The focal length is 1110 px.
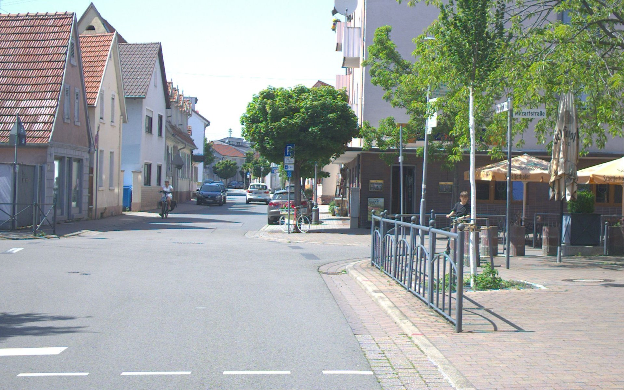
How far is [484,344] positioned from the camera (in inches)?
395

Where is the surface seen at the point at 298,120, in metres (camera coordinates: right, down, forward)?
(-0.37, -2.35, 37.00)

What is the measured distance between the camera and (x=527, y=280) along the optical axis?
16.6 m

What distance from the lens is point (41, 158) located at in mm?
37684

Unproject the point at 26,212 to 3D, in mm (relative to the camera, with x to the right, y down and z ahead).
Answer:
(-8561, 650, 33635)

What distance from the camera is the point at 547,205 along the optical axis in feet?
132

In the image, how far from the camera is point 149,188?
56637 mm

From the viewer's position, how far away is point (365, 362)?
30.0ft

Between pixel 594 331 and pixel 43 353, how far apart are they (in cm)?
520

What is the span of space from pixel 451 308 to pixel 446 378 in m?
4.58

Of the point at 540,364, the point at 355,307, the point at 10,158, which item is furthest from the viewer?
the point at 10,158

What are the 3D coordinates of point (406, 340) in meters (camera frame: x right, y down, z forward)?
(0.92, 1.41, 10.61)

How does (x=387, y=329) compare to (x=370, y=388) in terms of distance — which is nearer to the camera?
(x=370, y=388)

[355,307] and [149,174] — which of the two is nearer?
[355,307]

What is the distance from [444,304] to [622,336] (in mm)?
3228

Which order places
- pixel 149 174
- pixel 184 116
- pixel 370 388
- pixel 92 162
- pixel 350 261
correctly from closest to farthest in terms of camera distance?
pixel 370 388 < pixel 350 261 < pixel 92 162 < pixel 149 174 < pixel 184 116

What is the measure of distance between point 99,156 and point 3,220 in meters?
11.2

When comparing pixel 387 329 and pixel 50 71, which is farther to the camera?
pixel 50 71

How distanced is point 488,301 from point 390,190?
87.5ft

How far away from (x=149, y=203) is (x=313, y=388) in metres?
49.5

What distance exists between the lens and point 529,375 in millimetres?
8382

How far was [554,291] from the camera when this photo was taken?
14.6m

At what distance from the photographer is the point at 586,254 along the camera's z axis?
2357 centimetres
